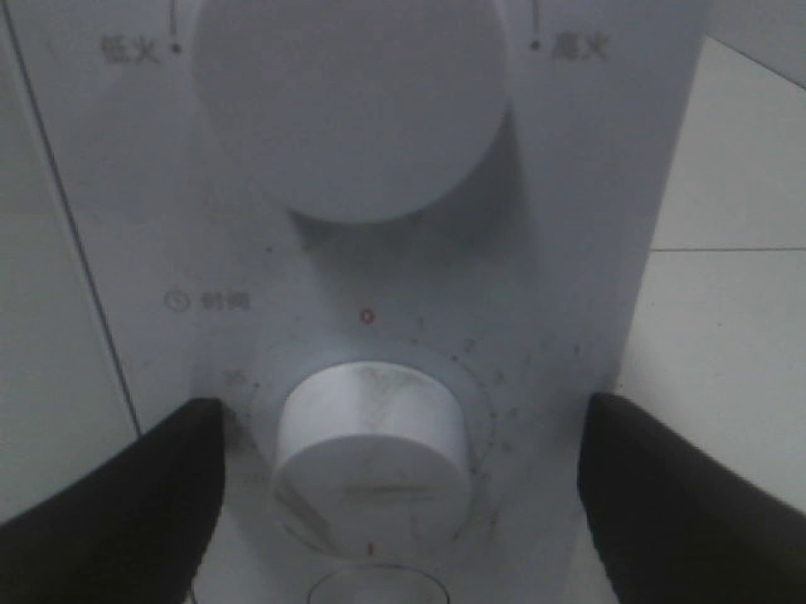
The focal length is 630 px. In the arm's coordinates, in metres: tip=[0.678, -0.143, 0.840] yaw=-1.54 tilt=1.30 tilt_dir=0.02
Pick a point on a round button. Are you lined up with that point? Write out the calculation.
Round button: at (372, 585)
Going straight down, the gripper lands at: (404, 440)
Gap right in the picture ≈ -0.006 m
Gap up in the picture ≈ 0.001 m
Picture right, in the arm's axes = (cos(yaw), sin(yaw)) = (cos(-1.54), sin(-1.54)) = (0.031, -1.000)
Picture up, in the arm's axes = (-sin(yaw), cos(yaw)) = (1.000, 0.031)
Move = gap right × picture right + gap up × picture up = -0.006 × (0.031, -1.000) + 0.001 × (1.000, 0.031) = (0.001, 0.006) m
Goal = tip + move = (0.678, -0.143) + (0.001, 0.006) = (0.679, -0.137) m
Length of the move = √(0.001² + 0.006²) = 0.006 m
Lined up (within 0.02 m)? 0.006 < 0.02, so yes
